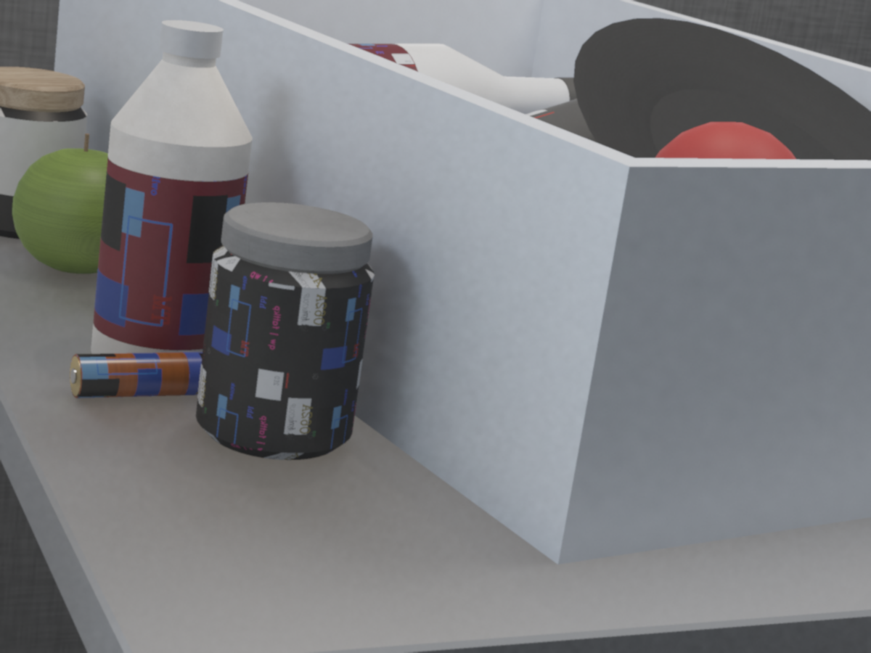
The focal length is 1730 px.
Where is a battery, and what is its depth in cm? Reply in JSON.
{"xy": [135, 374], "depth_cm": 82.3}
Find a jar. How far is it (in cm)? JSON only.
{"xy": [285, 330], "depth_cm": 76.0}
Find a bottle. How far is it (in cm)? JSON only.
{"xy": [168, 198], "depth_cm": 83.7}
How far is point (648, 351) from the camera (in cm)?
70.8
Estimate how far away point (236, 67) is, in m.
0.94
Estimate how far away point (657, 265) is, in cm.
69.5
